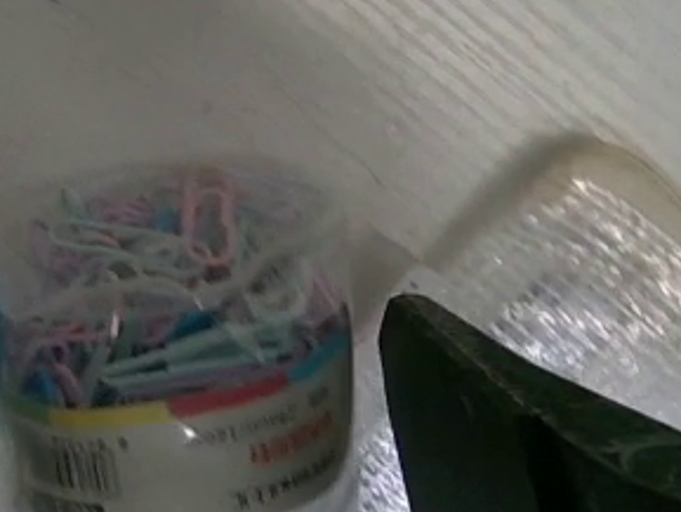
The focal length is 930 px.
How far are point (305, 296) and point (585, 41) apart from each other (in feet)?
0.22

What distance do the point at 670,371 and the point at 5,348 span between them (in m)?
0.12

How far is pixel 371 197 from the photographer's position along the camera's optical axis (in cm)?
16.8

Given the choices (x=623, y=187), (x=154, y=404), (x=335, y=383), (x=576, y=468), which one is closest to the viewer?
(x=576, y=468)

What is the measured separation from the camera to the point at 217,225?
0.15 meters

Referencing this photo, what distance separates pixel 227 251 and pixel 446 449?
0.05m

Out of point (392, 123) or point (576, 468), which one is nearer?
point (576, 468)

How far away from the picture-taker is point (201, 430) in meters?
0.13

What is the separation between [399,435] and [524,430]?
52 mm

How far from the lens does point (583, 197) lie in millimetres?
171

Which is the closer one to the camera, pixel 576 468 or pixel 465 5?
pixel 576 468

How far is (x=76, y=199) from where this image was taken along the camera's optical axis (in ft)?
0.52

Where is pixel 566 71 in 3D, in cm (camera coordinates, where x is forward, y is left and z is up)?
(16.6, -3.8, 3.2)

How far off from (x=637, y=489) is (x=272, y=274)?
0.256ft

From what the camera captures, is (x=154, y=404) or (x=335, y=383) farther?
(x=335, y=383)

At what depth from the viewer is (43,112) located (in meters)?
0.15

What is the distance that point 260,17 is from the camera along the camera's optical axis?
0.15 meters

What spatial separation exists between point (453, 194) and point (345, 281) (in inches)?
0.96

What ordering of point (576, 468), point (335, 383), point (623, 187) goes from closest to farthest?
point (576, 468) → point (335, 383) → point (623, 187)

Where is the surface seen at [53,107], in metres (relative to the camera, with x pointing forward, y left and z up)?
(0.153, 0.049, 0.026)

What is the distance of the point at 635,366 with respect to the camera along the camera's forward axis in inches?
7.21

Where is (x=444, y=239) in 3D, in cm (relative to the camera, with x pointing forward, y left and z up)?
(17.1, -1.8, 0.3)

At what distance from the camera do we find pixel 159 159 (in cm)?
15.9
